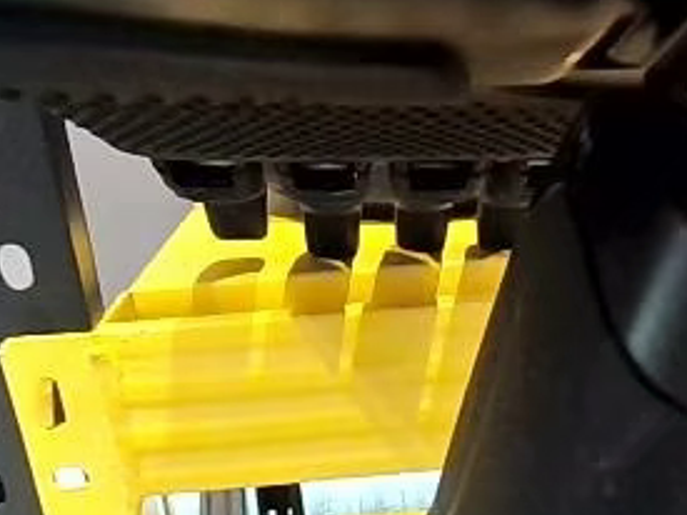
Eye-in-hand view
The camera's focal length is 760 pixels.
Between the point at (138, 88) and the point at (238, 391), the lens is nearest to the point at (138, 88).
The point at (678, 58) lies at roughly 5.9 cm from the camera.
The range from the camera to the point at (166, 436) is 22.2 cm.
